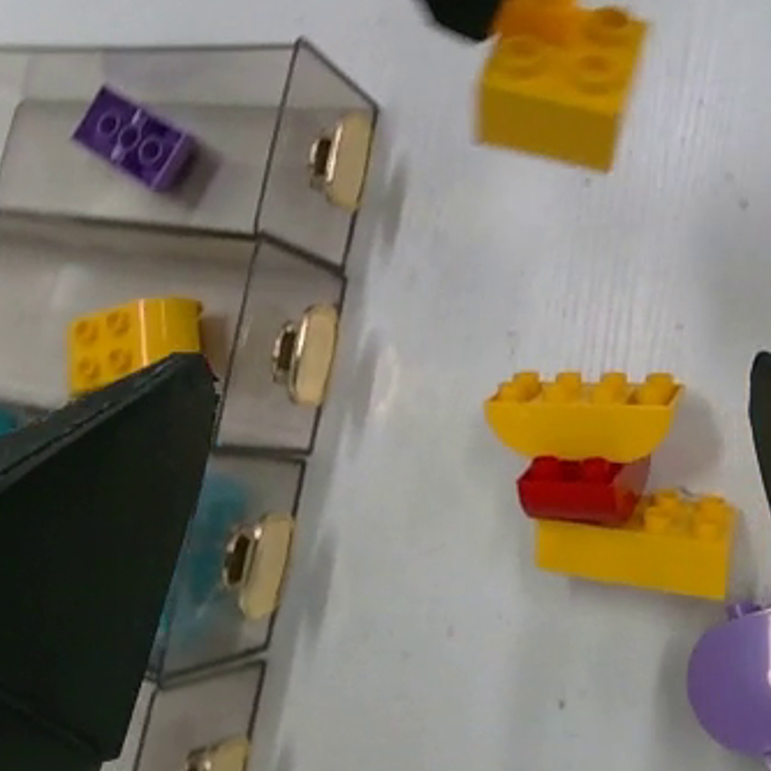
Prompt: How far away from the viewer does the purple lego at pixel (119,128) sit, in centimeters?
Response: 42.7

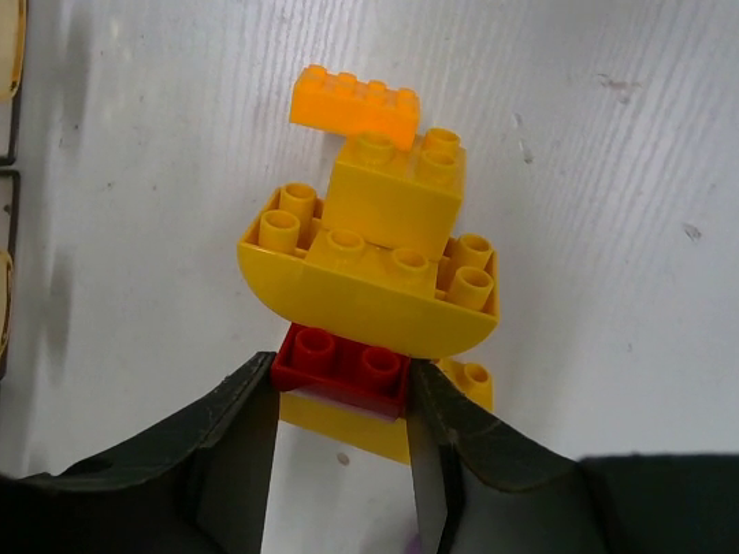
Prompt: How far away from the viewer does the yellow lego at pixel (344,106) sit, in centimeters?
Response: 13.2

